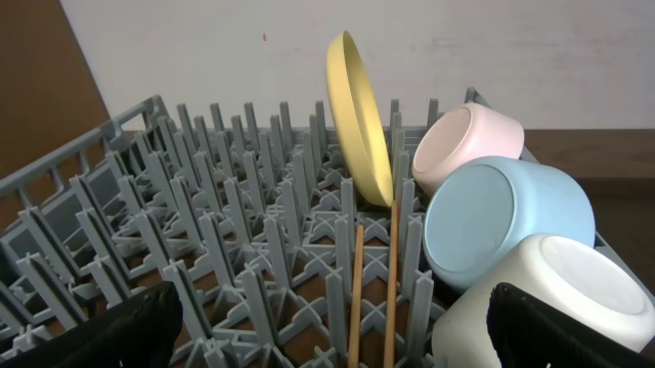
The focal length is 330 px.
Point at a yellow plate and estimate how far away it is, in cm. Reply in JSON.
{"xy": [342, 57], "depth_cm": 27.4}
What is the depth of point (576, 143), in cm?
51.3
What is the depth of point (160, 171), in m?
0.378
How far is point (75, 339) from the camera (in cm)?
6.1
